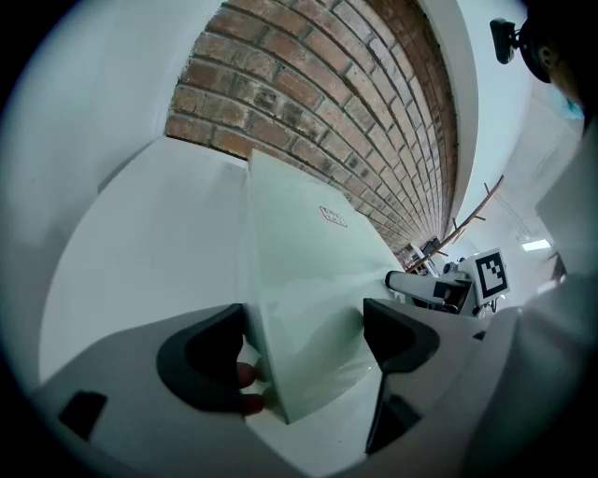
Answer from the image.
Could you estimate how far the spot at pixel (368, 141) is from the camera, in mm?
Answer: That's 363 mm.
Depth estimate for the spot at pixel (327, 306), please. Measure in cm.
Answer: It's 9.3 cm away.
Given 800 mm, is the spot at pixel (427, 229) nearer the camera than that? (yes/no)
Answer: No
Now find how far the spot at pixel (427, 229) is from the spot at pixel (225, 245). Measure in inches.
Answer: Around 82.4 in, point to point.
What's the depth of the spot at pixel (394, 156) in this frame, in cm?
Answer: 43.3 cm, roughly.
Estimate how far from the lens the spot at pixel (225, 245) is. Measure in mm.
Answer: The spot at pixel (225, 245) sits about 153 mm away.
